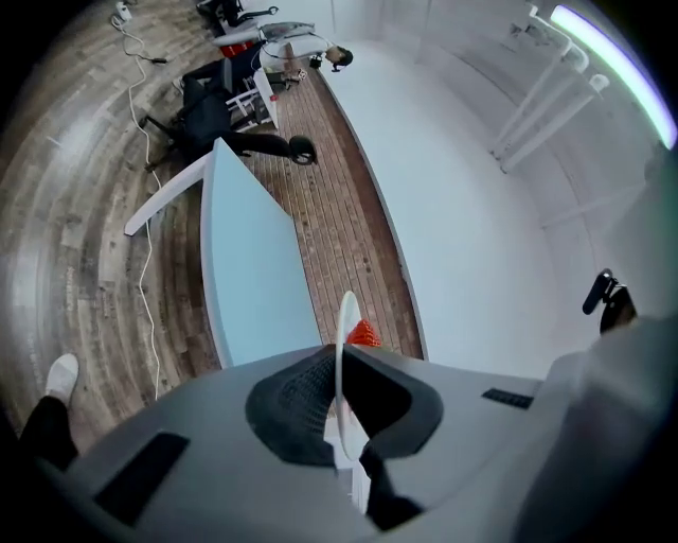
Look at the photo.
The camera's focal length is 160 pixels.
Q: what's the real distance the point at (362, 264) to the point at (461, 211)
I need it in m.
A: 0.841m
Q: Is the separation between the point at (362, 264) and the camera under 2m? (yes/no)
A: yes
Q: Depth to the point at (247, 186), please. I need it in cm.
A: 55.0cm
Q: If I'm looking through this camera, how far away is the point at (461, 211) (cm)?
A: 97.3cm
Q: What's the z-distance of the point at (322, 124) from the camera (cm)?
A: 128.1cm
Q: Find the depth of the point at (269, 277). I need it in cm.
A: 59.5cm
